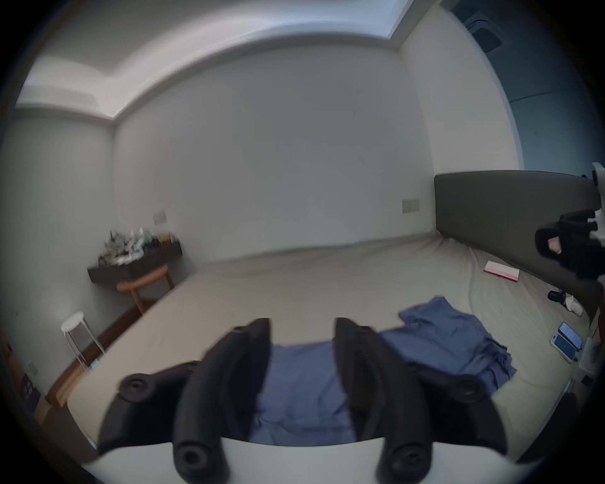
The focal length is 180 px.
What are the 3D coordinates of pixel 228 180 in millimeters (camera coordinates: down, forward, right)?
(-477, 1236, -560)

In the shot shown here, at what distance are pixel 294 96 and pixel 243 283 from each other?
137.4 cm

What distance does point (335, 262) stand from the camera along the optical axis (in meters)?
1.042

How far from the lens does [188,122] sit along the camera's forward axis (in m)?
1.099

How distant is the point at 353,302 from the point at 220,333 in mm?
506

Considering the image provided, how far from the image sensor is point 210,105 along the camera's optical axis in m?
1.068

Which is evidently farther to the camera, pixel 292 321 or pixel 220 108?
pixel 220 108

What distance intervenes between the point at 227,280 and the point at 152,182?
1.241 metres

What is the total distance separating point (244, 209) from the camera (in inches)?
50.94

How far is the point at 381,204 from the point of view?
1.272 meters

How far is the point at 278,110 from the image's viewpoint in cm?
110.0

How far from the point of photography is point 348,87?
1038mm

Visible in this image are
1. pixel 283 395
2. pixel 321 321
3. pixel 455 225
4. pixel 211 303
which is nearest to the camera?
pixel 283 395

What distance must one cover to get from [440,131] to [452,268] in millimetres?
1087

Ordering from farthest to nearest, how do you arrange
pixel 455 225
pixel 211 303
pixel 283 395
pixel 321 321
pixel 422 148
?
1. pixel 422 148
2. pixel 455 225
3. pixel 211 303
4. pixel 321 321
5. pixel 283 395

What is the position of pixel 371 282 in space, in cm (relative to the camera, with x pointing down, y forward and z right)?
(18.0, 75.7, 31.0)

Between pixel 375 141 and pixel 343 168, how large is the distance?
348 mm

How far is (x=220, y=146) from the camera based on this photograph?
116.6 centimetres

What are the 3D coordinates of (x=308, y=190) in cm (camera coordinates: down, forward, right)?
(-37.5, 125.5, 4.6)

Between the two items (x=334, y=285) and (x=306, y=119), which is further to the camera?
(x=306, y=119)

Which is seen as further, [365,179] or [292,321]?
[365,179]

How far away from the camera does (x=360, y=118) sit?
110.6cm

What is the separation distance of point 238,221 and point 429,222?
1.589 meters
